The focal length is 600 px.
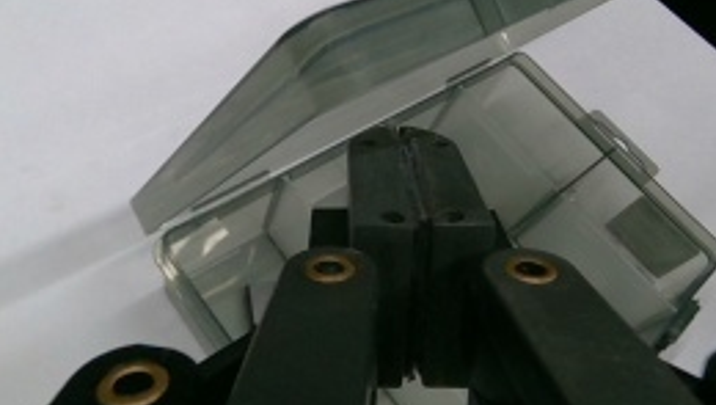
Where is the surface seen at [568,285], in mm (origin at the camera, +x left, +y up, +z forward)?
(-25, -10, 71)

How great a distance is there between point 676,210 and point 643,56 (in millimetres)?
172

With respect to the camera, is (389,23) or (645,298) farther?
(645,298)

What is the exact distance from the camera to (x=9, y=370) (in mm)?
194

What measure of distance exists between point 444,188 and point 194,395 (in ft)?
0.15

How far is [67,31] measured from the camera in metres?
0.27

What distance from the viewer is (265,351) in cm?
6.1

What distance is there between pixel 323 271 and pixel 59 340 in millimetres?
163

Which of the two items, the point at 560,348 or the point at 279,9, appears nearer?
the point at 560,348

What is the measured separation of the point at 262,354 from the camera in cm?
6.1

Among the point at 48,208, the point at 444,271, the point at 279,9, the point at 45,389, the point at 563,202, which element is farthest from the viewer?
the point at 279,9

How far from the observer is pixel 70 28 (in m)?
0.27

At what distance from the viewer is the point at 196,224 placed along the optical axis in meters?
0.20

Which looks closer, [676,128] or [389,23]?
[389,23]

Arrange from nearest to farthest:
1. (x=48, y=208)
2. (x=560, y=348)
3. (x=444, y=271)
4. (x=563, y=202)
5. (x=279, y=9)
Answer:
(x=560, y=348), (x=444, y=271), (x=48, y=208), (x=563, y=202), (x=279, y=9)

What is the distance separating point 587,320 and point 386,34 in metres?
0.05

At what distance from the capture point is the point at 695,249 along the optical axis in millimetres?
265

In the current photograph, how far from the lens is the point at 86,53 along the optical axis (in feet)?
0.87

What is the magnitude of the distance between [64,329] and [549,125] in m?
0.23

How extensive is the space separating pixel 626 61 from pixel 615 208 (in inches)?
5.86

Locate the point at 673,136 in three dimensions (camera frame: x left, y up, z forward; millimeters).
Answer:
(-192, 40, 361)

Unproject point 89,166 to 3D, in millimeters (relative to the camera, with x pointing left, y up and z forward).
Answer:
(108, 15, 238)

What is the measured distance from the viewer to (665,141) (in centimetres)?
35.6
